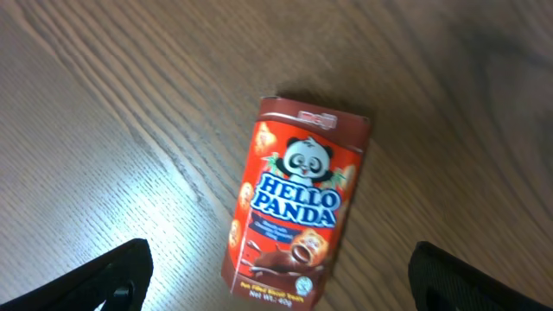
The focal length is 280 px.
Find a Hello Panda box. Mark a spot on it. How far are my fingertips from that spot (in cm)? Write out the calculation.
Where the fingertips would meet: at (275, 255), depth ≈ 9.5 cm
Hello Panda box: at (309, 141), depth ≈ 18.7 cm
Forward = object depth - fingertip depth = 18.7 - 9.5 = 9.2 cm
Right of the fingertips ≈ 2.2 cm
Down from the fingertips ≈ -4.4 cm
Total distance = sqrt(forward^2 + right^2 + down^2) = sqrt(9.2^2 + 2.2^2 + (-4.4)^2) = 10.4 cm
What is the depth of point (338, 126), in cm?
18.7
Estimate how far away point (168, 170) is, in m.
0.232
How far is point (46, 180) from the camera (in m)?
0.235
